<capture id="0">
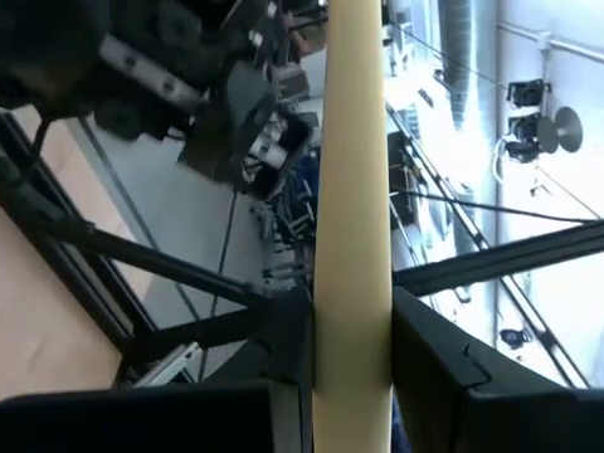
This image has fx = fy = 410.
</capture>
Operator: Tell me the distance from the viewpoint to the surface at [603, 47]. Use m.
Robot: Looks like 2.88m.
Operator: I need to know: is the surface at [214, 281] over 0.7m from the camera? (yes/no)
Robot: no
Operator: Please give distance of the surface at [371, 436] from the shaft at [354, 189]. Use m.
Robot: Just about 0.05m.
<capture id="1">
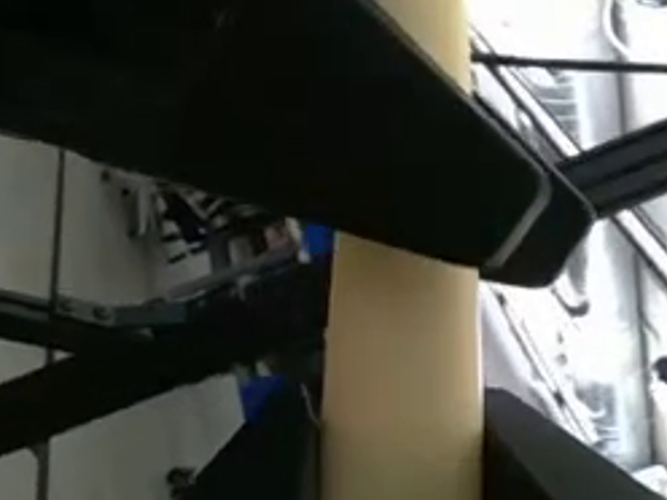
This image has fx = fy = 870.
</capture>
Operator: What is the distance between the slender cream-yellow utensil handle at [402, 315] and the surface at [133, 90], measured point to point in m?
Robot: Roughly 0.04m in a straight line.
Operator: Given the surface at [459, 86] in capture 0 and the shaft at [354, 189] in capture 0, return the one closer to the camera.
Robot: I'd say the shaft at [354, 189] in capture 0.
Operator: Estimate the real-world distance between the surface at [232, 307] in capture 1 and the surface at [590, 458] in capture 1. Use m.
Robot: Somewhere around 0.42m.
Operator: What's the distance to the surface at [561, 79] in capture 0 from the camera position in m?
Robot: 3.35m from the camera.
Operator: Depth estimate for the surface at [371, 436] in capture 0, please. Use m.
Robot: Roughly 0.09m.
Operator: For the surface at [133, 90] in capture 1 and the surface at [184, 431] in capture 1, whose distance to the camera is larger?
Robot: The surface at [184, 431] in capture 1.
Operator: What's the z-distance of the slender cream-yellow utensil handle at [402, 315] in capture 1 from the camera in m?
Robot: Somewhere near 0.10m.
